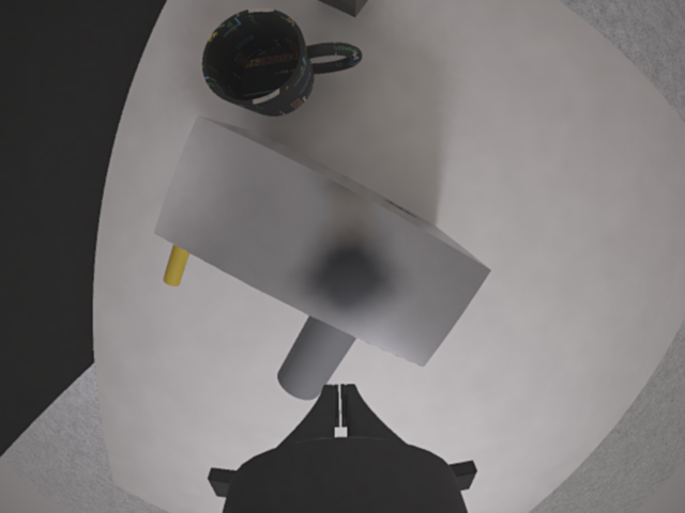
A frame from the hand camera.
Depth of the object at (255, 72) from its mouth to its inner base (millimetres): 73
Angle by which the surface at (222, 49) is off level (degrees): 89
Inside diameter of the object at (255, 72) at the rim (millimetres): 67
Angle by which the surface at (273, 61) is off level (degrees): 0
